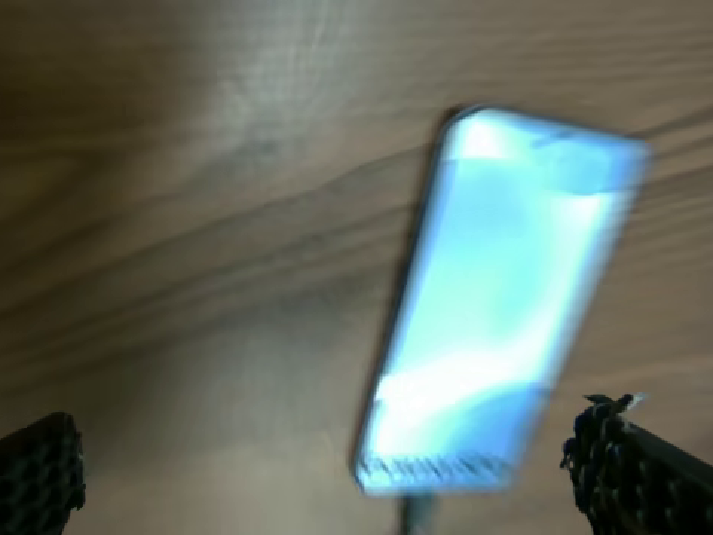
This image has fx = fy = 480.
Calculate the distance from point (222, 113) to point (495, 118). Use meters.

0.083

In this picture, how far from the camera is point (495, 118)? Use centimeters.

15.4

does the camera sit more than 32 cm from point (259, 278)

no

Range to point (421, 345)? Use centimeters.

17.9

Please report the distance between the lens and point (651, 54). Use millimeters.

172

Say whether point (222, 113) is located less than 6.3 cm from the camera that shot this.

no

